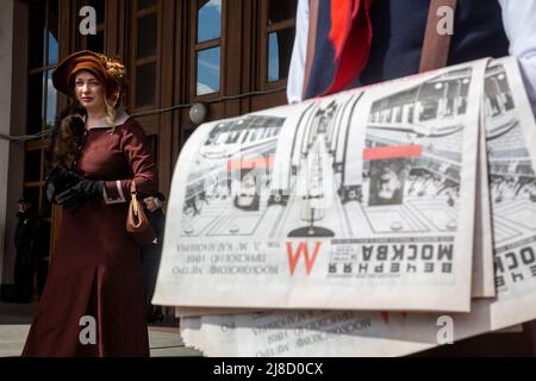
If you measured straight from the beige handbag @ 138,220 to the spot at pixel 516,154 with a ruler, what would you get in feet? Digits only.

7.8

I want to know how far the spot at pixel 307,261 is from the spot at pixel 193,191. In feet, please. Digits only.

1.3

what is distance of the spot at pixel 348,194 to the camera
In feet, please. Digits only.

10.1

Distance of the beige handbag @ 138,220 from the lens in feet? Digits only.

16.3

what is distance of the spot at pixel 307,261 to the camera
In feet, please. Digits only.

10.1

